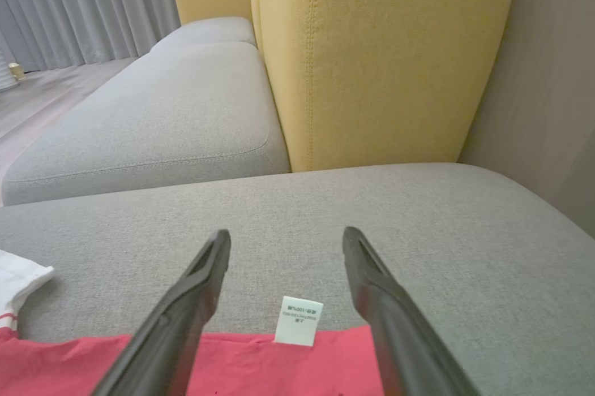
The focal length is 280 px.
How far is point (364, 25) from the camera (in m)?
0.35
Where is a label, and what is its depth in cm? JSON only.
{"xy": [298, 321], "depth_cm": 17.7}
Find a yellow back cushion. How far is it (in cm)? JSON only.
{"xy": [372, 73], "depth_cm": 38.3}
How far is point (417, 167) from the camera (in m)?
0.39
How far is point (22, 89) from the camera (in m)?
2.47
